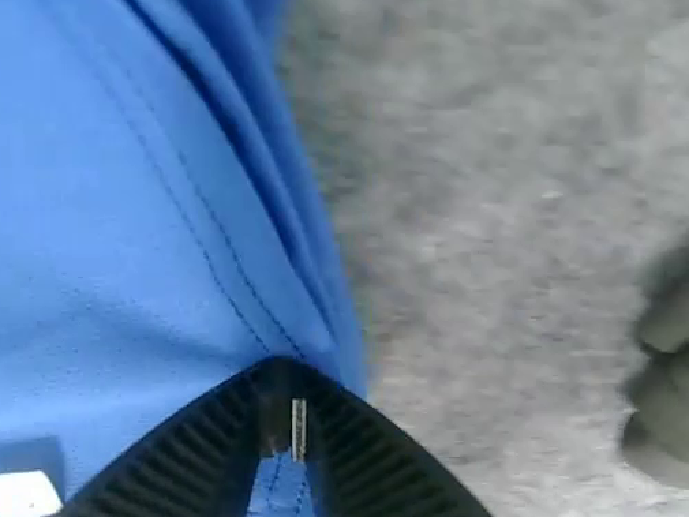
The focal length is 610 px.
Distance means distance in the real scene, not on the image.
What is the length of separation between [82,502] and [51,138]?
0.223ft

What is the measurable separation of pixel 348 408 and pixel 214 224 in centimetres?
4.5

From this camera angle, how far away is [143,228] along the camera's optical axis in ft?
0.412

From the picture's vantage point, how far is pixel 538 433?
160 millimetres

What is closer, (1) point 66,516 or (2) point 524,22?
(1) point 66,516

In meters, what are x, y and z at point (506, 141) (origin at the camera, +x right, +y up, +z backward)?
(0.031, 0.023, -0.121)

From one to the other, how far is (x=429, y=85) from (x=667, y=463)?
98mm

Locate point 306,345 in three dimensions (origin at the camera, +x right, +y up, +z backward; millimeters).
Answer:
(-8, -19, -135)

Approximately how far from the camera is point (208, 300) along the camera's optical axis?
13.3cm

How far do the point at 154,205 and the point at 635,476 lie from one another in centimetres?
14.2

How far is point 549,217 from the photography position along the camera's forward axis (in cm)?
12.9

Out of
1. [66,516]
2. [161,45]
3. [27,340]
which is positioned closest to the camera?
[66,516]

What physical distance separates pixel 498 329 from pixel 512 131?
0.047 m

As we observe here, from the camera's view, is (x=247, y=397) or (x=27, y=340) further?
(x=27, y=340)

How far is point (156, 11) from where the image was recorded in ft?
0.336

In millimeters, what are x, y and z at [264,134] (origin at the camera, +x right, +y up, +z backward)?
(-15, 23, -114)

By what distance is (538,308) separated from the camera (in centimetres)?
14.0

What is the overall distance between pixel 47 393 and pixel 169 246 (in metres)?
0.055

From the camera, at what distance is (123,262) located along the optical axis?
0.426 ft

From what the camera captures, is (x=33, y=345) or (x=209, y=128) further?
(x=33, y=345)

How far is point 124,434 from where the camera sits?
15.4cm

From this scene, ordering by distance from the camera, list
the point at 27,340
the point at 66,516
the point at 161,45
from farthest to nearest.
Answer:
the point at 27,340 → the point at 161,45 → the point at 66,516

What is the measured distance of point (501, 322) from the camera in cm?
14.3
